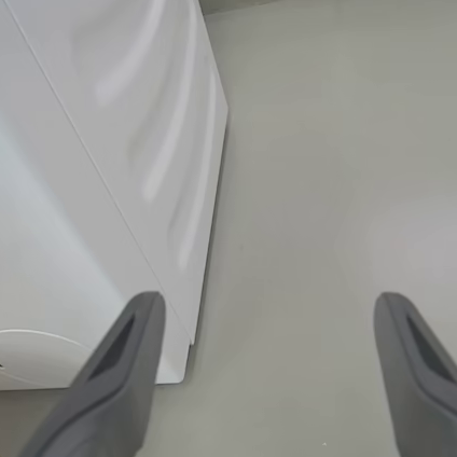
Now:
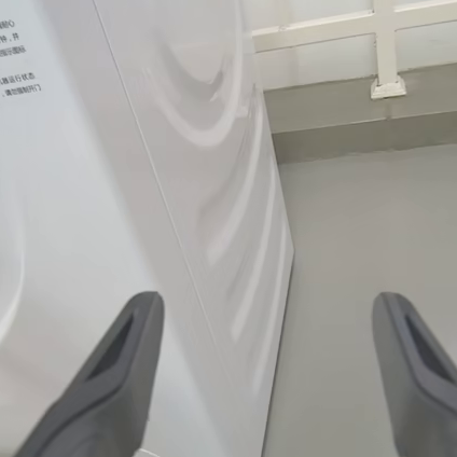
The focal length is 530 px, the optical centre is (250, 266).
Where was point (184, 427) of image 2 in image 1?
[91, 306]
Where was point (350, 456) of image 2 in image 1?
[293, 325]
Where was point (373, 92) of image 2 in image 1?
out of view
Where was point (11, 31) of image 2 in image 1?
out of view
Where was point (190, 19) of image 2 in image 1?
out of view
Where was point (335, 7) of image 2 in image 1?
out of view
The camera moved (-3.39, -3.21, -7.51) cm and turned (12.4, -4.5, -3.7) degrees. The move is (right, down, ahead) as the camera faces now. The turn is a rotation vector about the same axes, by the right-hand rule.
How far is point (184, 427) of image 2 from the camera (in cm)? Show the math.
Same point in image 1: (91, 306)
Lens distortion: small
Corrected for the turn = (91, 306) rotated by (-12.4, 4.5, 3.7) degrees = (124, 414)
Disparity in x = 124 - 184 = -60 px
Pixels from centre = 124 - 250 = -126 px
Depth = (focal length * move right - pixels from centre * move ahead) / disparity = (530 * (-3.39) - (-126) * (-7.51)) / (-60) = (-1796.7 - 946.26) / (-60) = -2742.96 / (-60) = 45.7 cm
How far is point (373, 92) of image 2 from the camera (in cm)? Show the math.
Same point in image 1: out of view, so can't triangulate
Depth by eye ≈ 116.5 cm
